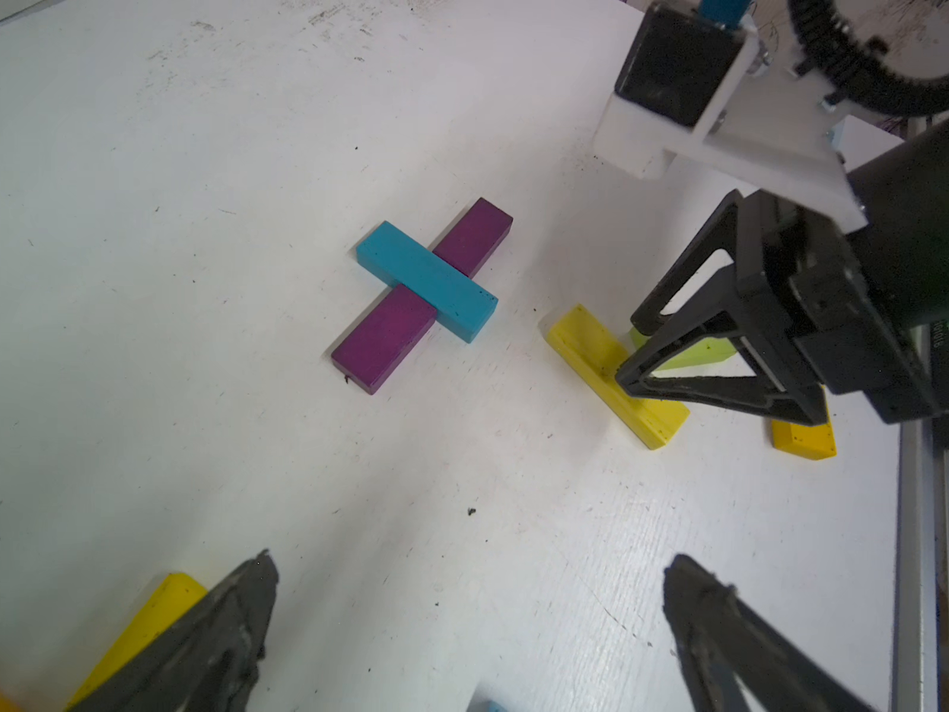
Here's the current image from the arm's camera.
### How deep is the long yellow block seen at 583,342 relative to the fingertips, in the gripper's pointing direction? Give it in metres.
0.157 m

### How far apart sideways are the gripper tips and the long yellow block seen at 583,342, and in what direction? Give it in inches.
right 2.8 in

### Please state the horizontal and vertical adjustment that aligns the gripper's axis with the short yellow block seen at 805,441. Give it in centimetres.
right 20.1 cm and down 6.4 cm

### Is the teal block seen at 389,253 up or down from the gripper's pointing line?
up

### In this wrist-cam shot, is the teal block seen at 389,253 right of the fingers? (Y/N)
N

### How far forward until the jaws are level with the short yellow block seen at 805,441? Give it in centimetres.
12.7 cm

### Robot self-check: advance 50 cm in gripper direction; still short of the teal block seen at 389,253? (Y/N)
N

